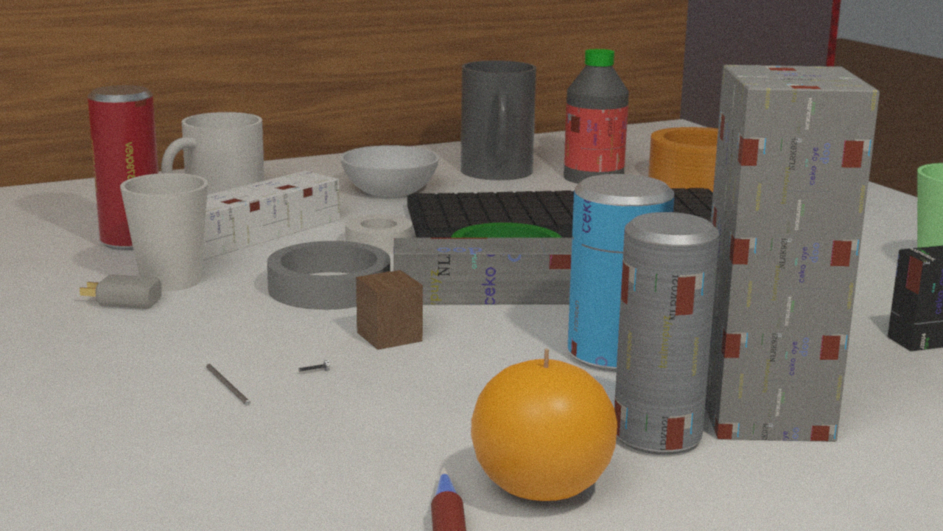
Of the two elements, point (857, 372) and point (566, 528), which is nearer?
point (566, 528)

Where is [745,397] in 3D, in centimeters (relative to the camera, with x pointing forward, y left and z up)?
(73.8, -16.2, -7.8)

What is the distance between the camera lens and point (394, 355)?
86.3 centimetres

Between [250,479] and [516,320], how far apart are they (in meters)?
0.293

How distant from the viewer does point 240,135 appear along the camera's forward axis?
3.838 ft

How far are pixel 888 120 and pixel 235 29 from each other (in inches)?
158.33

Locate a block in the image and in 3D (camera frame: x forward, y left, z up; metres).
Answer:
(389, 309), at (0.865, 0.057, -0.030)

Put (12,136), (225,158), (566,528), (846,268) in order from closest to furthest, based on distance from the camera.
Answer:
(566,528), (846,268), (225,158), (12,136)

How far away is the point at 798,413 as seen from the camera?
741 millimetres

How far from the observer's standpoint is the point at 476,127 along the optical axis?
1.297 m

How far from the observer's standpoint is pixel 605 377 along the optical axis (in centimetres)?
83.3

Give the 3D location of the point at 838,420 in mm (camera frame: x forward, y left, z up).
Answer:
(742, -218, -92)

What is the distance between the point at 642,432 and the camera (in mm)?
723

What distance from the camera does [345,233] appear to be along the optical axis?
1084 mm

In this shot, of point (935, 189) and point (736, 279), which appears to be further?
point (935, 189)

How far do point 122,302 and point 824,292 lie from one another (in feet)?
1.678

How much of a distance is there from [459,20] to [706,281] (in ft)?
2.696

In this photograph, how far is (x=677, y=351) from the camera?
0.703m
